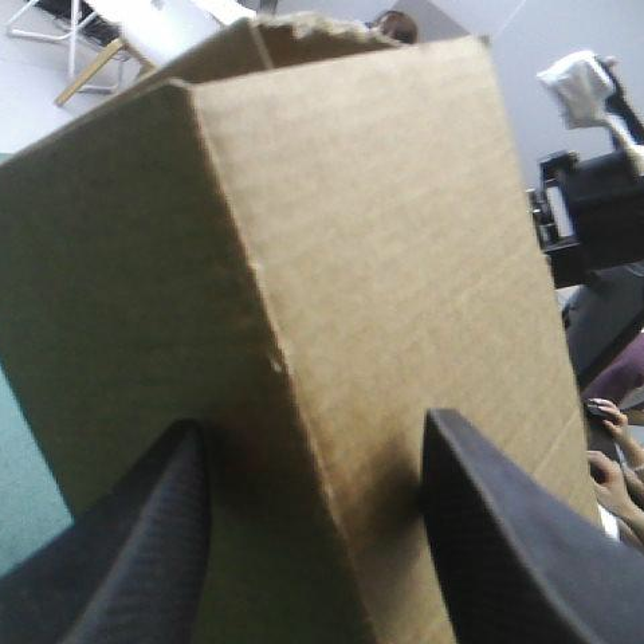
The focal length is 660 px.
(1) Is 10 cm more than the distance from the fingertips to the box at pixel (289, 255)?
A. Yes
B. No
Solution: A
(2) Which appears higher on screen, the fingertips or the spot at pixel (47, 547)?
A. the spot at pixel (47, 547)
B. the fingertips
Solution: B
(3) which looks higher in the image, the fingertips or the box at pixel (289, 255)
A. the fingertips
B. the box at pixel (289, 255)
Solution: B
